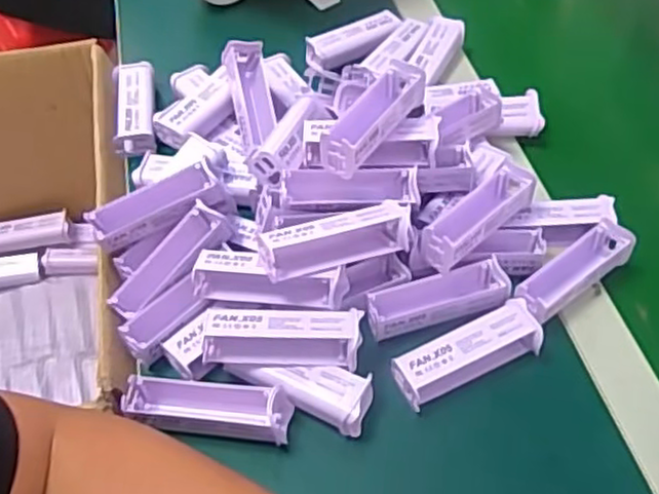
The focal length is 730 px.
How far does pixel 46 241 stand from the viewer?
2.793ft

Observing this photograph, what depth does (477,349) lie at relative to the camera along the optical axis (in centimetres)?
48.1

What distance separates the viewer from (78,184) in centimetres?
85.9

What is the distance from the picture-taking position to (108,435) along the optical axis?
0.402m

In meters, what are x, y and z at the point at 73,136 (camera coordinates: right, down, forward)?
(-0.281, -0.122, 0.807)

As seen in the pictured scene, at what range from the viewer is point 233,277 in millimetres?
515

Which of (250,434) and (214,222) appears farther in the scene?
(214,222)

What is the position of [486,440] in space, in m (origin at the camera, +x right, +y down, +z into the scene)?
(0.101, 0.125, 0.473)

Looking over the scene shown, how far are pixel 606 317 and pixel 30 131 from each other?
24.36 inches

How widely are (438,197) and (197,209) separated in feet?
0.609

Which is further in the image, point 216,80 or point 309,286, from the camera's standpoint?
point 216,80

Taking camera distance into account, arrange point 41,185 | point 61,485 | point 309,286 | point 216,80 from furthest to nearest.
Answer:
point 41,185
point 216,80
point 309,286
point 61,485

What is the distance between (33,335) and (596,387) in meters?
0.614

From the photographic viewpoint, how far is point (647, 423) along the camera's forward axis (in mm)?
470

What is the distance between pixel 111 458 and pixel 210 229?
0.191 m

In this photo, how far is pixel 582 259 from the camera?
54.0 cm

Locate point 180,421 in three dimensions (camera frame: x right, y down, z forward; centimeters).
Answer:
(-9.3, 10.9, 45.8)

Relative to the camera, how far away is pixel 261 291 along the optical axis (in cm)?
50.7

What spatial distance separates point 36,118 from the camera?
78.8 centimetres

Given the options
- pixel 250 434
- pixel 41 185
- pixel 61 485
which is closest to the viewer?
pixel 61 485

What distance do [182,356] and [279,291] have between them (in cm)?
7.9

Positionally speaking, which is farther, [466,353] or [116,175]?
[116,175]

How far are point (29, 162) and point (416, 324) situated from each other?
0.535 meters
